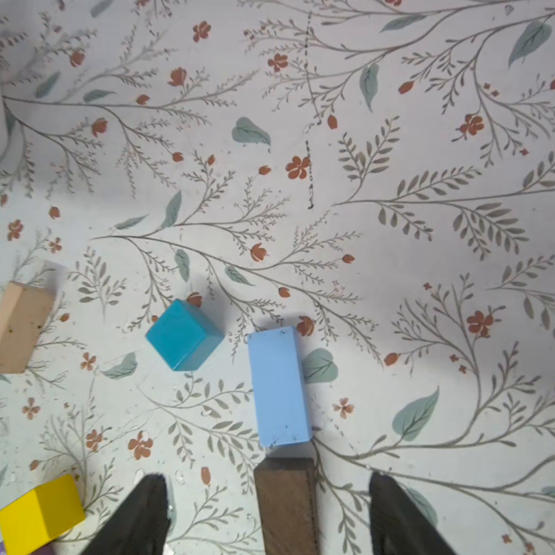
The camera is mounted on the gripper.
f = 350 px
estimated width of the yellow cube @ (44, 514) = 3.0 centimeters
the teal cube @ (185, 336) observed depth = 20.6 centimeters
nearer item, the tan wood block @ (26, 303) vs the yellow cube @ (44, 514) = the yellow cube
